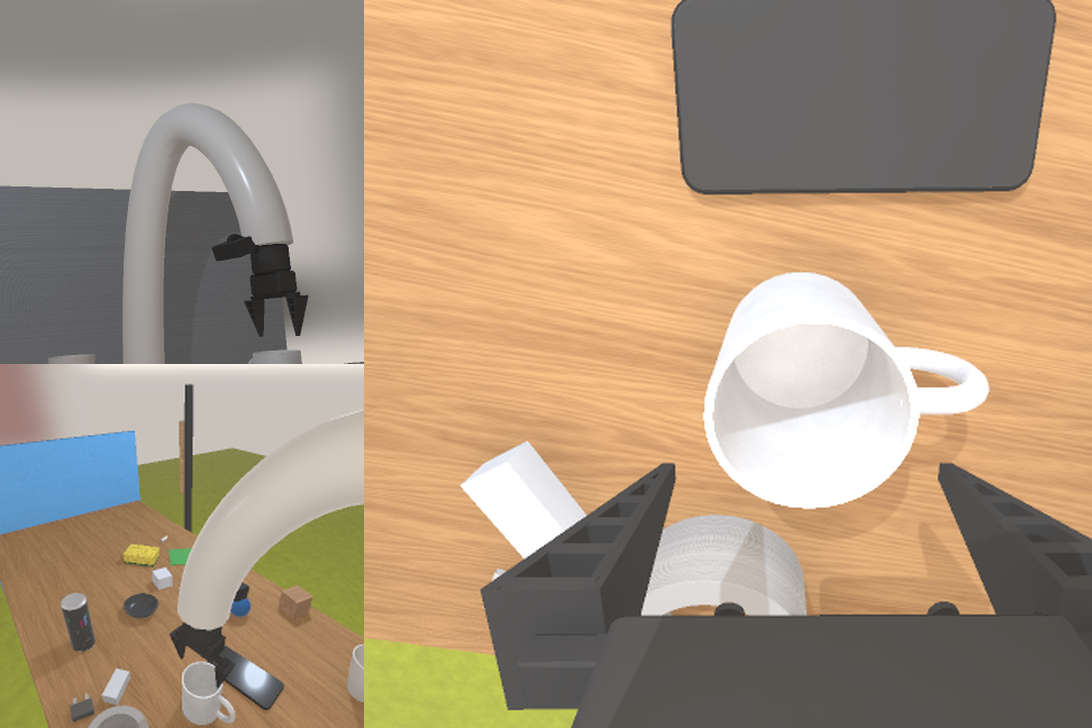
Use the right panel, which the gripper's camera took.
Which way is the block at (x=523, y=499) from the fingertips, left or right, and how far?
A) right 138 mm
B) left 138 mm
B) left 138 mm
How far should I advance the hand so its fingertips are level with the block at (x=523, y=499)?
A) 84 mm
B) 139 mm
A) 84 mm
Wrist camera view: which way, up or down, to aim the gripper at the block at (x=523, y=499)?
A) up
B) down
B) down
